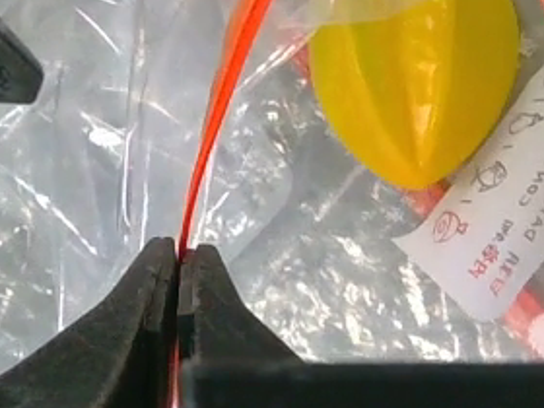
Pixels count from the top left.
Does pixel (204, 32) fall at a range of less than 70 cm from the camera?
Yes
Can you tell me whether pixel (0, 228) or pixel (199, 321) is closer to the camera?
Pixel (199, 321)
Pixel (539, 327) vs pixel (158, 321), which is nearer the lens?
Pixel (158, 321)
